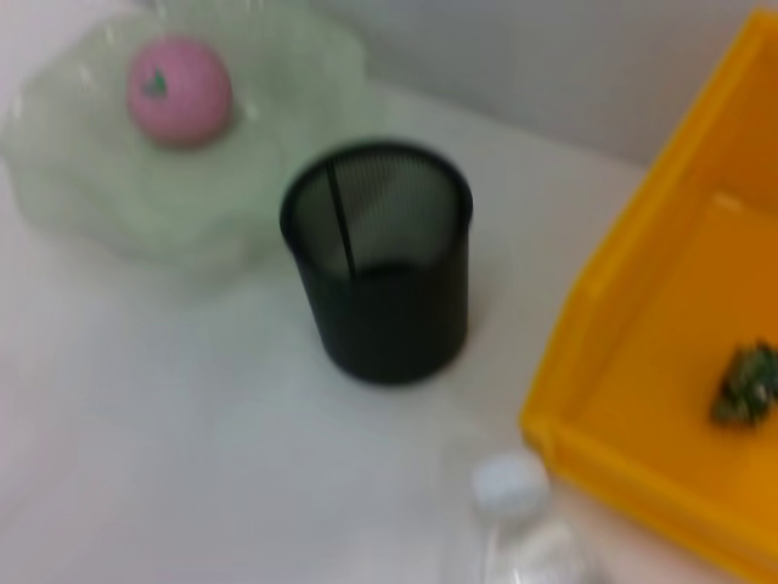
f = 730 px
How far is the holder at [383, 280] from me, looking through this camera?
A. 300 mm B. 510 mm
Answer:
A.
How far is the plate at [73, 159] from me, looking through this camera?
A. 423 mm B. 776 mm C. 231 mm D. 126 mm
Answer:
A.
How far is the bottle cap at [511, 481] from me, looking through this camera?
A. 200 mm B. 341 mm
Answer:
B.
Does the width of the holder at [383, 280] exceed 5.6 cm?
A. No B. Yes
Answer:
B.
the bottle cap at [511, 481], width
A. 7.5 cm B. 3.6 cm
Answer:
B.
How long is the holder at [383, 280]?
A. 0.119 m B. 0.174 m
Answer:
A.
